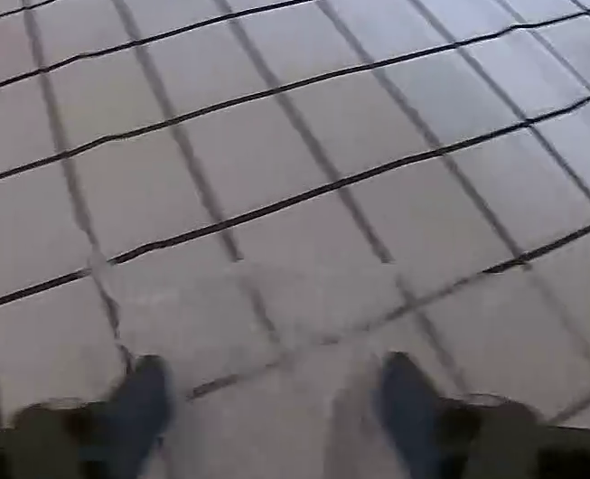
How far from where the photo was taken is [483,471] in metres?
0.080

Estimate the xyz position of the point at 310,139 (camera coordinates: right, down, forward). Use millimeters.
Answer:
(5, -32, 219)

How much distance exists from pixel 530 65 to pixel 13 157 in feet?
0.637

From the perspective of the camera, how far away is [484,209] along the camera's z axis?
204mm

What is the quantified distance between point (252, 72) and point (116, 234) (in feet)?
0.269

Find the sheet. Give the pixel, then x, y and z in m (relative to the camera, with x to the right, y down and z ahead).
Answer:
(245, 332), at (-0.013, 0.024, 0.177)

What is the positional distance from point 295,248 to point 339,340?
0.104ft

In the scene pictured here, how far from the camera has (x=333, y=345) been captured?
0.175 meters

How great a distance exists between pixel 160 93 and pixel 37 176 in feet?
0.175

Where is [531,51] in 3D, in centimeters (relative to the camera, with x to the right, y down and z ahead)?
(9.5, -7.4, 25.2)

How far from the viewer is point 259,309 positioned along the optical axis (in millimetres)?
181

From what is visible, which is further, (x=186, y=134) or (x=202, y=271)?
(x=186, y=134)

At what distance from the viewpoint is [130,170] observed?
210 millimetres

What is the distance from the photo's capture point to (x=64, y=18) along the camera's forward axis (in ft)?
0.843

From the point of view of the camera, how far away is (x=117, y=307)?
18.0 centimetres

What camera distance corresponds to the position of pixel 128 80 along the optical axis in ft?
0.771

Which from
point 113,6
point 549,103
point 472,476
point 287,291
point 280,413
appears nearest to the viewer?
point 472,476

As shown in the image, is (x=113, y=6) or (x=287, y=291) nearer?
(x=287, y=291)
